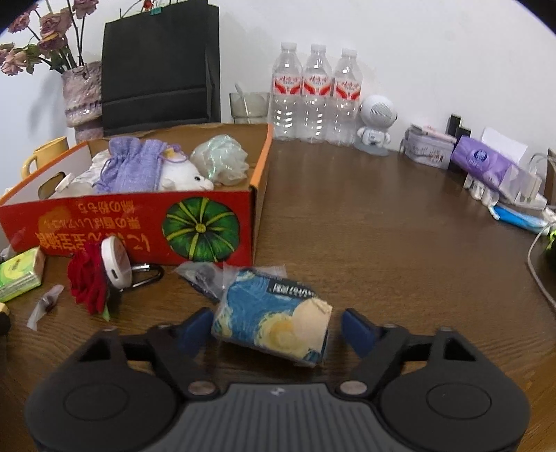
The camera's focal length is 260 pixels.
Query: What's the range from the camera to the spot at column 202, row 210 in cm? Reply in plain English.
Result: It's roughly 16.7 cm from the lens.
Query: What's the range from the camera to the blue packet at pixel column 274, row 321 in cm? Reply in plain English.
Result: It's roughly 14.2 cm from the lens.
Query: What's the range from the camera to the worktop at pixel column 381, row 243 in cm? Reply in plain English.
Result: It's roughly 24.5 cm from the lens.
